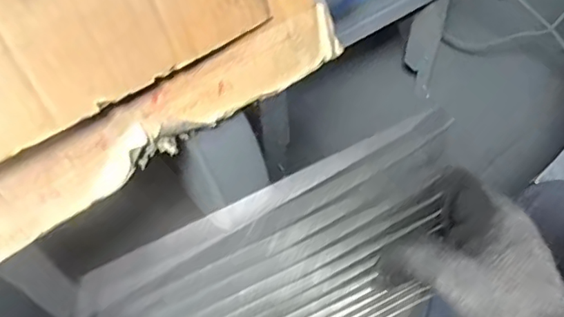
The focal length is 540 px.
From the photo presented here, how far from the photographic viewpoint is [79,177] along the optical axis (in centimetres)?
39.0

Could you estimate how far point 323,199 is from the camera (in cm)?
26.4

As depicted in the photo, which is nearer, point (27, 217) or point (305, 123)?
point (27, 217)

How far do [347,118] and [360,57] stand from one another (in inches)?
5.61

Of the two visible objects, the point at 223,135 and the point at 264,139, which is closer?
the point at 223,135

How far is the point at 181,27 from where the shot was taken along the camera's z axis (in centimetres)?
38.5

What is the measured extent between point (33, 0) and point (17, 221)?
0.477 feet

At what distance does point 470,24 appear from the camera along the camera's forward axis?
1.336 meters

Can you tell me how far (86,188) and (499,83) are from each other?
1.249 meters

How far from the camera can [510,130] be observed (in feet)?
4.825

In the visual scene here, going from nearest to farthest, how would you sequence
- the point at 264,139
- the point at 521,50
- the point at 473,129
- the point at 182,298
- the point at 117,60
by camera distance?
the point at 182,298
the point at 117,60
the point at 264,139
the point at 521,50
the point at 473,129

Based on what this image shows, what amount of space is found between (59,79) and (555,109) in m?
1.297

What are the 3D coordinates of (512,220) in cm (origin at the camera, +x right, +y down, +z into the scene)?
(13.9, 3.7, 31.0)

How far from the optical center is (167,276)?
0.262m

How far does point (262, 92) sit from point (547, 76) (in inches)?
42.58

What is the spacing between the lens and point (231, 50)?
0.422m

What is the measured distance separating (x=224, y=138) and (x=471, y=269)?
22.0 centimetres

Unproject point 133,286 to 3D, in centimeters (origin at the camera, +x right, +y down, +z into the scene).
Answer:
(-6.9, 6.0, 25.5)

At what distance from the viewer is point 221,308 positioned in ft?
1.016

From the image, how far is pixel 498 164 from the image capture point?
156.0cm

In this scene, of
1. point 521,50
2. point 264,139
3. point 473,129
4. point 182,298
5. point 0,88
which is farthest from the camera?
point 473,129

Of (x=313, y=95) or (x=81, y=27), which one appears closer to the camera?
(x=81, y=27)

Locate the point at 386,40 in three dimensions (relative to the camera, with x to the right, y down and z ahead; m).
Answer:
(0.246, -0.273, 1.255)
